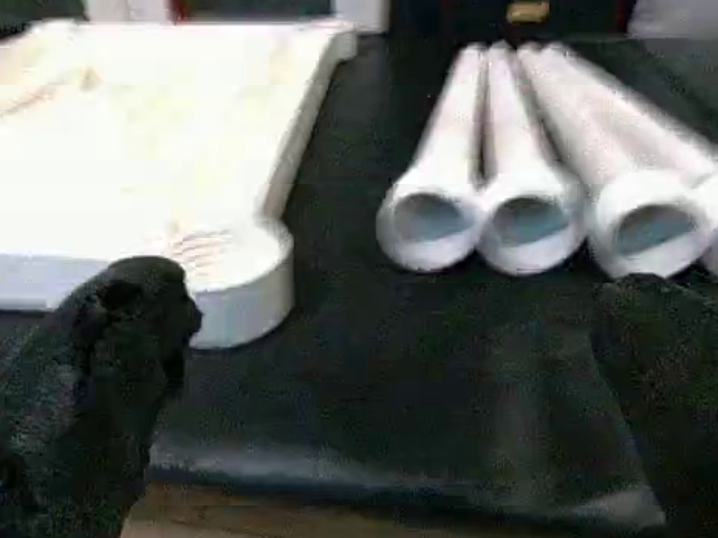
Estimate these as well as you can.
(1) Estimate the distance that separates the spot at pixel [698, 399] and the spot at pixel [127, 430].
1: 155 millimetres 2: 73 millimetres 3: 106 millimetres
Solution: 2: 73 millimetres
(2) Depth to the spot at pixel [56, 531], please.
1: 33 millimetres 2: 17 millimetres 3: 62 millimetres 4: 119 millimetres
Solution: 3: 62 millimetres
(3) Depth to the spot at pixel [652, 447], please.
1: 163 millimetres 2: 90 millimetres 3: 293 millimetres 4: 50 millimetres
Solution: 2: 90 millimetres
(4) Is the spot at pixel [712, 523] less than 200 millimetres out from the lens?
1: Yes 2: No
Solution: 1: Yes
